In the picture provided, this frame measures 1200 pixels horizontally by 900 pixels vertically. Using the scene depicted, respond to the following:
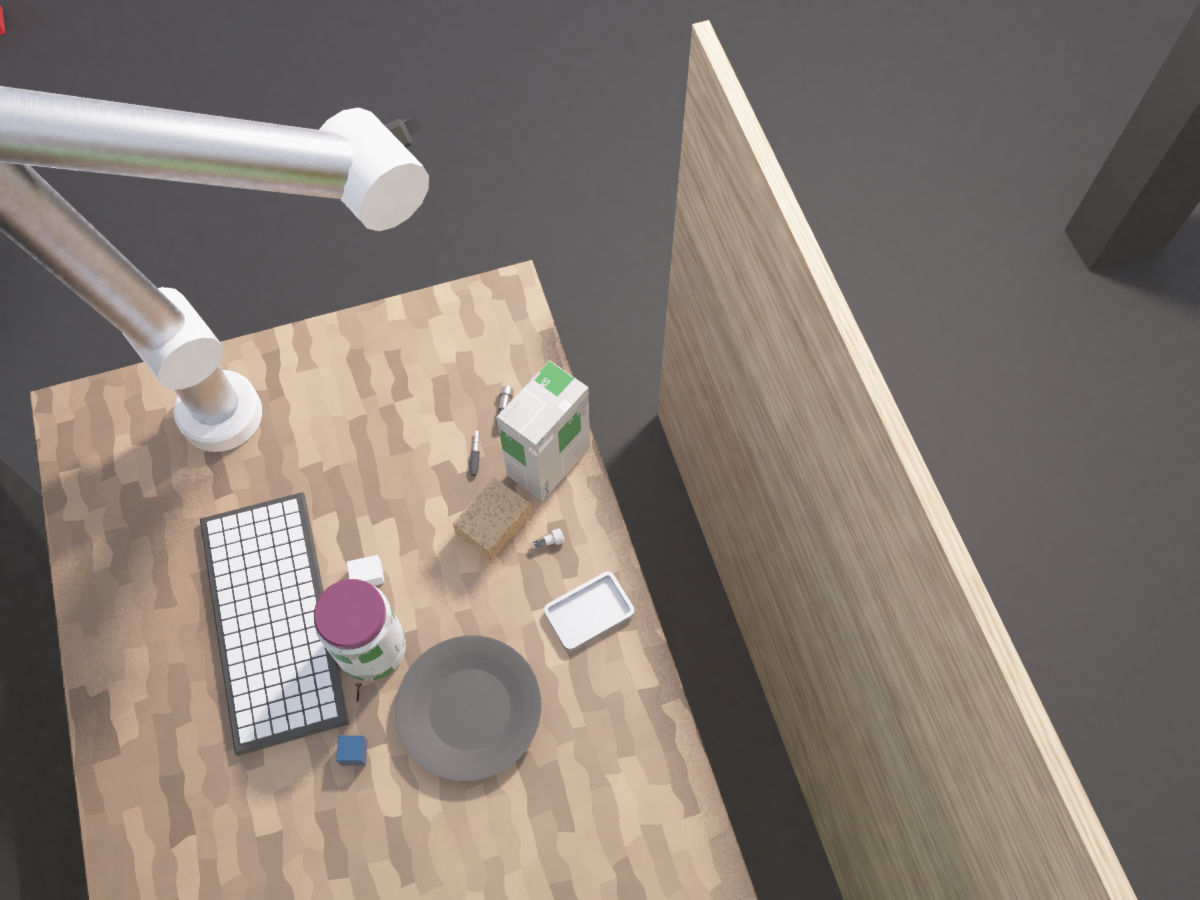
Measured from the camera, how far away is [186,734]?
4.352 feet

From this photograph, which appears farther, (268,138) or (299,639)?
(299,639)

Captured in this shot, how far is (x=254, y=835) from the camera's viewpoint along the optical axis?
4.192 ft

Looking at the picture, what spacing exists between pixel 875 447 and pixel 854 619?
0.989 feet

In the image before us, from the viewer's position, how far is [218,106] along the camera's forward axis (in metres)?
2.534

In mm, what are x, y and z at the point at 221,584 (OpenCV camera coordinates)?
(-457, 162, 1388)

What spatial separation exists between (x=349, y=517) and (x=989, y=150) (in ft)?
5.604

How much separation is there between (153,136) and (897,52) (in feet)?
6.627

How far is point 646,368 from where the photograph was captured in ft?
7.350

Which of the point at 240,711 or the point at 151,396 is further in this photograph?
the point at 151,396

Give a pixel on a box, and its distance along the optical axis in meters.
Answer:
(492,518), 1.405 meters

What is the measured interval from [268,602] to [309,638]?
71mm

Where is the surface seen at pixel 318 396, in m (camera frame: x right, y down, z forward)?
(-0.372, -0.071, 1.520)

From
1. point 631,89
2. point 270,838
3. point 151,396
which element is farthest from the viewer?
point 631,89

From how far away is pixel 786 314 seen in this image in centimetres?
128.9

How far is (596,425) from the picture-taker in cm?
218.6

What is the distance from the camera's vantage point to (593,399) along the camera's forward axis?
221.1cm

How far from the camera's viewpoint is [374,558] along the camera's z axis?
4.579 feet

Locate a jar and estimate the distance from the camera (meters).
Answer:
(359, 629), 1.239 meters
